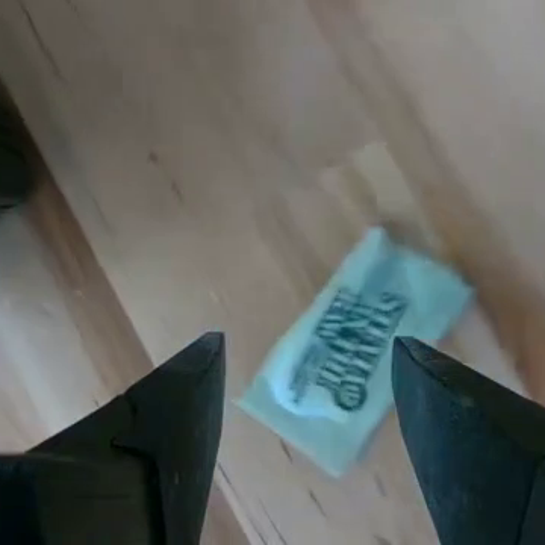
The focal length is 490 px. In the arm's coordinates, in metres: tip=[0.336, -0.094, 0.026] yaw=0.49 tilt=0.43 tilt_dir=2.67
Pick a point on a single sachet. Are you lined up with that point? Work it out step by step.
Single sachet: at (355, 368)
Spot straight below the gripper: (331, 348)
Error right in the image ~ 0.006 m
Error up in the image ~ -0.006 m
Image right, in the arm's axes = (cos(yaw), sin(yaw)) = (cos(0.49), sin(0.49)) = (0.882, 0.471)
Image up, in the arm's axes = (-sin(yaw), cos(yaw)) = (-0.471, 0.882)
Move = error right * image right + error up * image up = 0.006 * (0.882, 0.471) + (-0.006) * (-0.471, 0.882) = (0.008, -0.002) m
New position = tip + move = (0.336, -0.094) + (0.008, -0.002) = (0.344, -0.096) m
Distance to move = sqrt(0.008**2 + (-0.002)**2) = 0.008 m
Lined up (within 0.02 m)? 0.008 < 0.02, so yes
